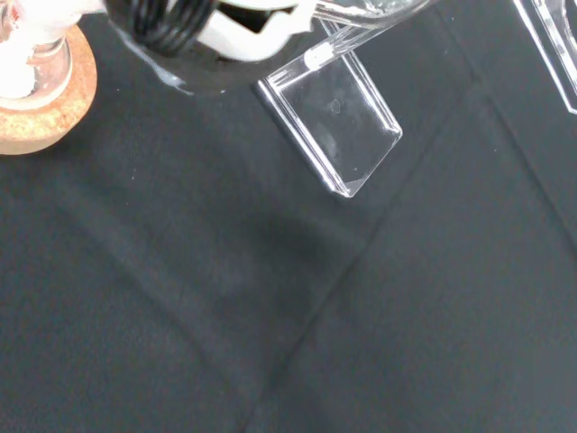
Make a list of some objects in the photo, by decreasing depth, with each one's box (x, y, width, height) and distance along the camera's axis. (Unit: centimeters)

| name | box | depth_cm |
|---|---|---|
| clear plastic tray | [258, 22, 144, 176] | 42.5 |
| round cork coaster | [0, 26, 97, 129] | 26.0 |

